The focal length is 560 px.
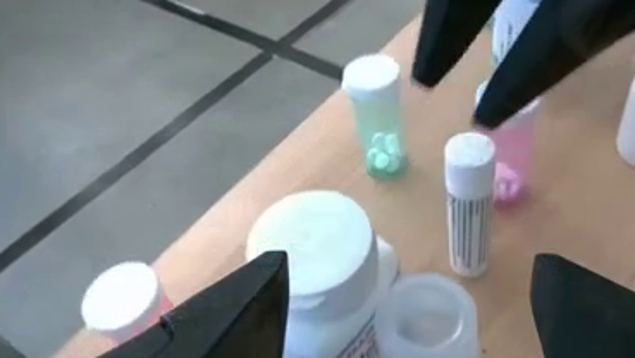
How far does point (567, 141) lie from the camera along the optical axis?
28.3 centimetres

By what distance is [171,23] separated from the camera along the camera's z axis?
2454 millimetres

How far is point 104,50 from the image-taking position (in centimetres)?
239.9

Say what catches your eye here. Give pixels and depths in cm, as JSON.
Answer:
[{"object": "green vial", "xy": [376, 114], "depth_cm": 26.6}, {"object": "slim white vial", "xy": [468, 202], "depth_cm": 20.4}]

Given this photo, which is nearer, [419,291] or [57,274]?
[419,291]

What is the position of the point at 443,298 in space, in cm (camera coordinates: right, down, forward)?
(4.1, 3.9, 17.7)

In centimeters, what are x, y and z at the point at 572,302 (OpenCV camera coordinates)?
(4.0, 2.0, 8.5)

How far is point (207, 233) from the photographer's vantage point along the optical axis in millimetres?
292

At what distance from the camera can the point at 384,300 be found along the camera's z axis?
18.2 centimetres

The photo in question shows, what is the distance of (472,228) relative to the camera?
21.6 cm

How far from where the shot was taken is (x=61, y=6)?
274.9 cm

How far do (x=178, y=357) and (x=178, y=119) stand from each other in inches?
78.46

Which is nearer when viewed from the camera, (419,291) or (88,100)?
(419,291)

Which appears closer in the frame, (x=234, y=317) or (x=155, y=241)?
(x=234, y=317)

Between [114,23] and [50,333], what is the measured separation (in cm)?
151.8

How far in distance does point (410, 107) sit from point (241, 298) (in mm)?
258

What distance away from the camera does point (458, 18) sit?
18.6 cm

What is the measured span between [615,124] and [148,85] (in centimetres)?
206.8
